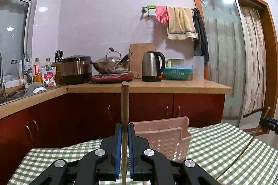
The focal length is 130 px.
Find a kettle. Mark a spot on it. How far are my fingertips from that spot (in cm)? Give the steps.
Where the fingertips would meet: pixel (124, 129), depth ≈ 13.1 cm
Kettle: pixel (151, 67), depth ≈ 93.2 cm
Forward = object depth - fingertip depth = 93.2 - 13.1 = 80.1 cm
Right of the fingertips ≈ 19.7 cm
Down from the fingertips ≈ -24.4 cm
Total distance = sqrt(forward^2 + right^2 + down^2) = sqrt(80.1^2 + 19.7^2 + (-24.4)^2) = 86.0 cm
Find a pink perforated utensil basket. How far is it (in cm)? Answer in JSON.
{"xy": [167, 140], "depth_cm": 31.6}
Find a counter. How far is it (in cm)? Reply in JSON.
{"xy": [146, 86], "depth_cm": 76.5}
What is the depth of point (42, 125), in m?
0.623
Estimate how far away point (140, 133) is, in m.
0.308
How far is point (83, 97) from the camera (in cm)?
86.7
